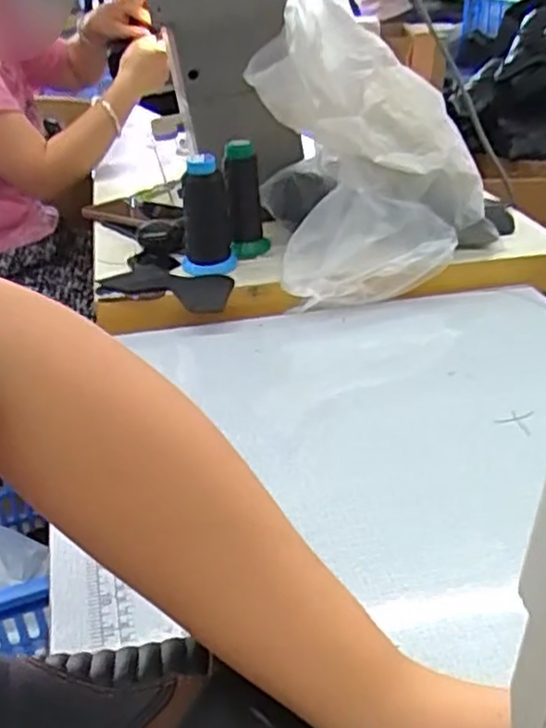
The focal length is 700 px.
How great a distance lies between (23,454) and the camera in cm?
26.2

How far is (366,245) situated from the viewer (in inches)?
30.67

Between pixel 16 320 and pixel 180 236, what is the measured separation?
1.846ft

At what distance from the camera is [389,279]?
746mm

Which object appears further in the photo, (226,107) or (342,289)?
(226,107)

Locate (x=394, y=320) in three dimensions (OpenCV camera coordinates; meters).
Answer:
(0.131, -0.045, 0.762)

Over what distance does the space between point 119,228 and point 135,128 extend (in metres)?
0.433

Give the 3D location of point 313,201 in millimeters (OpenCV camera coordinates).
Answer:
(46, -189, 837)

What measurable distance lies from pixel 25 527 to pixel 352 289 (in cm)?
61.5

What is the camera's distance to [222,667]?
0.937 ft

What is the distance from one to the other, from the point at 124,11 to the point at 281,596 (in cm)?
115.6

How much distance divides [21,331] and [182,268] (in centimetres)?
52.3

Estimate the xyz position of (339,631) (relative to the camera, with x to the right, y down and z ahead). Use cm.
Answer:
(2.6, 10.5, 26.9)

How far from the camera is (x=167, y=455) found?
260 mm

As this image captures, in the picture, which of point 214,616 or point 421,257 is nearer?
point 214,616

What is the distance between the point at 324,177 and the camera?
83.1cm

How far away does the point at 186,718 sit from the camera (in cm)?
26.1

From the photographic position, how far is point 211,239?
80.5cm

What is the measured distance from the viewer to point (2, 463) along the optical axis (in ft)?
0.873

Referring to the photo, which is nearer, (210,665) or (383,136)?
(210,665)

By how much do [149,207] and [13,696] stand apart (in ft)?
2.557

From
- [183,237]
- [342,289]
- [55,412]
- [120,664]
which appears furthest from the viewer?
[183,237]

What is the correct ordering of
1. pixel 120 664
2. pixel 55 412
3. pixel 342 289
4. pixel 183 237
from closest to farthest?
pixel 55 412
pixel 120 664
pixel 342 289
pixel 183 237
